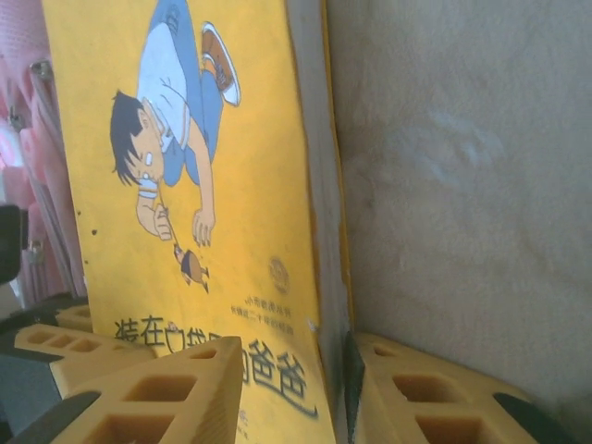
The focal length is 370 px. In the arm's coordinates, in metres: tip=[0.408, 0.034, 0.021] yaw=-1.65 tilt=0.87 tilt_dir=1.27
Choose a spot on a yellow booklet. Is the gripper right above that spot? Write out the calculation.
Yellow booklet: at (196, 106)
Spot straight below the gripper: (296, 351)
Gap right in the image ≈ -0.041 m
Gap up in the image ≈ 0.061 m
Image right, in the arm's axes = (cos(yaw), sin(yaw)) = (cos(-1.65), sin(-1.65)) = (-0.079, -0.997)
Image up, in the arm's axes = (-sin(yaw), cos(yaw)) = (0.997, -0.079)
Move = gap right × image right + gap up × image up = -0.041 × (-0.079, -0.997) + 0.061 × (0.997, -0.079) = (0.064, 0.036) m
Goal = tip + move = (0.408, 0.034) + (0.064, 0.036) = (0.472, 0.070) m
Length of the move = √(0.064² + 0.036²) = 0.073 m
Lined up (within 0.02 m)? 0.073 ≥ 0.02, so no
